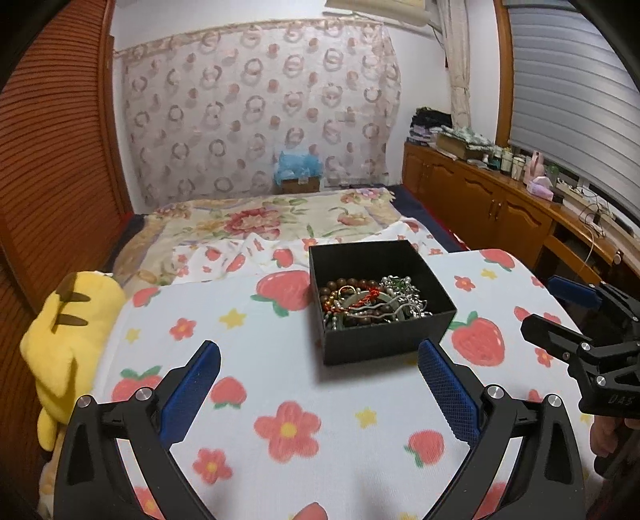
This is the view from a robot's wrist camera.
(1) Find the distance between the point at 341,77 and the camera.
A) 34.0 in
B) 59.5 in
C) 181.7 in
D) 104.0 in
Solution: B) 59.5 in
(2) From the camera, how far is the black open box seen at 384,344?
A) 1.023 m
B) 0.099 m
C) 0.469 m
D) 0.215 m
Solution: D) 0.215 m
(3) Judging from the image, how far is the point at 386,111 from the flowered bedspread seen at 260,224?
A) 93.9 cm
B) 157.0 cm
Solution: B) 157.0 cm
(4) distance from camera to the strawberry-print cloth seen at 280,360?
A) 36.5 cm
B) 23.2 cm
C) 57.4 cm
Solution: B) 23.2 cm
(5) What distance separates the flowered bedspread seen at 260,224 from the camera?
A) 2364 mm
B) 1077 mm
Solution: B) 1077 mm
